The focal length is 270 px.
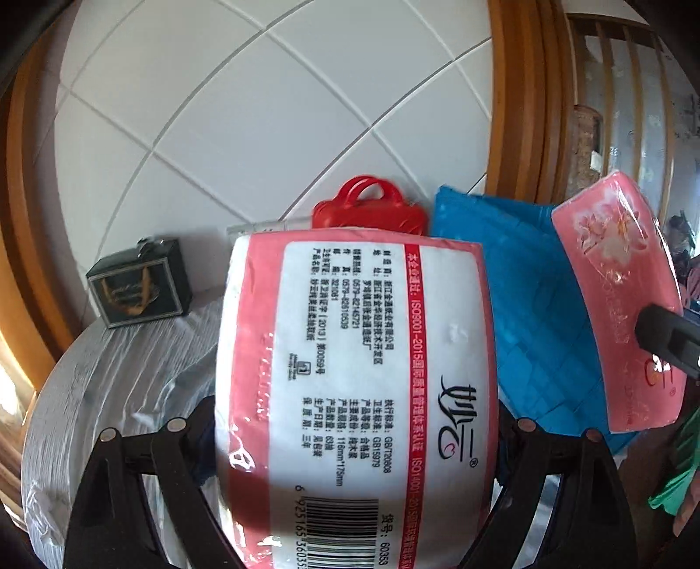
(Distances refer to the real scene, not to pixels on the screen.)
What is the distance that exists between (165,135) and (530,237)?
78.2cm

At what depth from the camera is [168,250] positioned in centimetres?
53.4

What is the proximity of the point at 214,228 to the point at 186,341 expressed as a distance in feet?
0.99

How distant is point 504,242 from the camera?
0.34 meters

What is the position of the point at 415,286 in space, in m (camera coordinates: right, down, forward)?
(0.020, -0.003, 0.079)

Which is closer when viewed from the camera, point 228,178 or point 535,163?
point 228,178

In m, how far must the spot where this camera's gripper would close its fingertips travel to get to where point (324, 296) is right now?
0.06

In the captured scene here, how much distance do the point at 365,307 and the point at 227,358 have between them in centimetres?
4.4

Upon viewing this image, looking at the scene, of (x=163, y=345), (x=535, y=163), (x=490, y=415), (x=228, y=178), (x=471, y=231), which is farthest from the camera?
(x=535, y=163)

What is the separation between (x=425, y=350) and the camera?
73 millimetres

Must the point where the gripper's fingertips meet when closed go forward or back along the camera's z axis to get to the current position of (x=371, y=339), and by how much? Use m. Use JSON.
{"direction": "back", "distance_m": 0.056}

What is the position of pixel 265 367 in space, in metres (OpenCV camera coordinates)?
(-0.023, 0.020, 0.072)

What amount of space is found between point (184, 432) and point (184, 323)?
625mm

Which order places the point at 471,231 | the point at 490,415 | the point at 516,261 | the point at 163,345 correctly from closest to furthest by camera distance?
the point at 490,415
the point at 516,261
the point at 471,231
the point at 163,345

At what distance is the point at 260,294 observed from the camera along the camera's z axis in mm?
78

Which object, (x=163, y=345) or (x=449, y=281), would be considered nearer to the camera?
(x=449, y=281)

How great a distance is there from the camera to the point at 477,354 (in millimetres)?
73

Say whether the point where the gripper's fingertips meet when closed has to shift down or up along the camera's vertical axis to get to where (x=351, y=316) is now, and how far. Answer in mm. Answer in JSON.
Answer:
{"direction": "up", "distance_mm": 29}

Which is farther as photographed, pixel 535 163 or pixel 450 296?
pixel 535 163

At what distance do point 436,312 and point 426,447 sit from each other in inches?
1.56

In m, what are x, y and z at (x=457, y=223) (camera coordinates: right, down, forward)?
(0.207, -0.137, 0.469)

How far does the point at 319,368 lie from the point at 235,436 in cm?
3.3

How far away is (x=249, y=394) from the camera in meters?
0.07

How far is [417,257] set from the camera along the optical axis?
82 mm

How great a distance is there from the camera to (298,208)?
69.4 centimetres

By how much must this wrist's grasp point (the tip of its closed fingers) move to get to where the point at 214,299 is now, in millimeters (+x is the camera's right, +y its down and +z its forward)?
(-367, -23, 538)

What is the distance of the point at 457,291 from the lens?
0.261 ft
